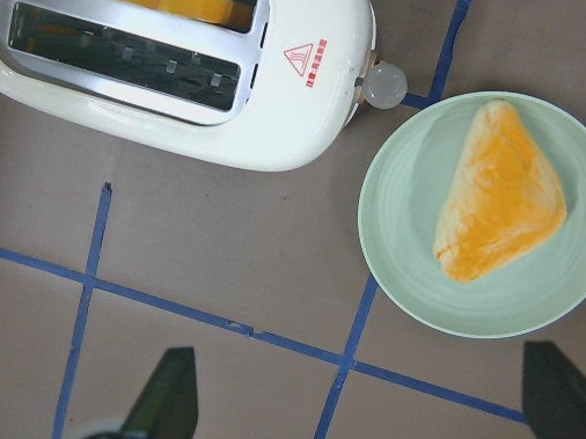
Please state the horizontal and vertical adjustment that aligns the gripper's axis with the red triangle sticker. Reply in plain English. Jog 2.2 cm to the left and 10.2 cm up.
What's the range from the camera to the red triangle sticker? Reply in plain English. Somewhere near 27.6 cm.
